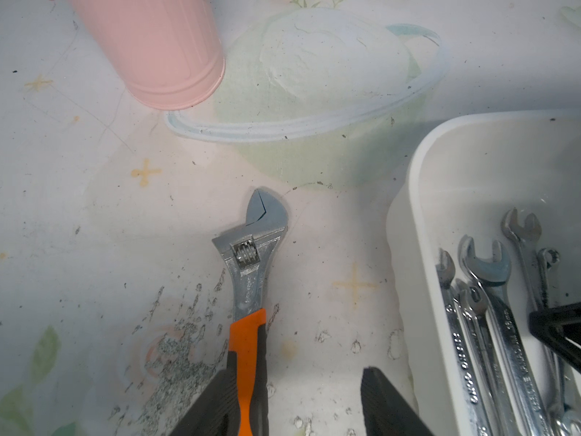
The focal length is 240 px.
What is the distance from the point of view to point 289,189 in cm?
20.1

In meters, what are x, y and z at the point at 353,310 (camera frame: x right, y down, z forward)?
(0.045, 0.062, 0.170)

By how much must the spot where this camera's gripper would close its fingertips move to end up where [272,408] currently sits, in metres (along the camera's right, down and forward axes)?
(-0.014, 0.058, 0.059)

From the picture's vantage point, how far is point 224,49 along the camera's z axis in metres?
0.249

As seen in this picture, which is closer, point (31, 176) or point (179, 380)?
point (179, 380)

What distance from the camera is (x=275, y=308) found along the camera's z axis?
0.171 meters

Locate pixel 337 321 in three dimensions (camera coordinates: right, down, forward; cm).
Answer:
(3.4, 6.9, 16.8)

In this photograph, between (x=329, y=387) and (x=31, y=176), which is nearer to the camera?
(x=329, y=387)

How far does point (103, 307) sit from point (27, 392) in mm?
62

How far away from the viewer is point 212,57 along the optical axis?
0.700 feet

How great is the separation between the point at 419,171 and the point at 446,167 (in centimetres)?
5.5

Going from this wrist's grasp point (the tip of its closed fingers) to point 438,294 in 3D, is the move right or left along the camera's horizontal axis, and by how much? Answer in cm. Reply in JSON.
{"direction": "right", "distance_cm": 6.6}

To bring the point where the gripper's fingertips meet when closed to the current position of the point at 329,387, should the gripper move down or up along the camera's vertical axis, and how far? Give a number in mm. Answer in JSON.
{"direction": "down", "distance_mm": 48}

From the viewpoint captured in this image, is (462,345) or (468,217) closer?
(462,345)

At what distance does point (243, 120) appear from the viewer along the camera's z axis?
222 millimetres

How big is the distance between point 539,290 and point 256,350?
0.209m

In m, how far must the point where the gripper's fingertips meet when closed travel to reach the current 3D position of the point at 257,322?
0.069

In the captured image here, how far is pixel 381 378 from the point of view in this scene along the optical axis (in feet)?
0.261

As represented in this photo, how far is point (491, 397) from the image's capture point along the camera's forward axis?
14.9 centimetres

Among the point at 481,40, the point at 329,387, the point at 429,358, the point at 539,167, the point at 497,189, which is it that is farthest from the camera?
the point at 481,40

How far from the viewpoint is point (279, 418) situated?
149 millimetres

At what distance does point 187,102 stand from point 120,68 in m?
0.049

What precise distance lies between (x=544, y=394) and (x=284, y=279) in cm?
18.8

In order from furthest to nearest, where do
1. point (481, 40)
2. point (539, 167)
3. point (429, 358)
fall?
1. point (481, 40)
2. point (539, 167)
3. point (429, 358)

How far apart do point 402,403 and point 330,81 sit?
0.788 ft

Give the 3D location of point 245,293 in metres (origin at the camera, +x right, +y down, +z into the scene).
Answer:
(-0.030, 0.048, 0.165)

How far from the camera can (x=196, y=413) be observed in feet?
0.220
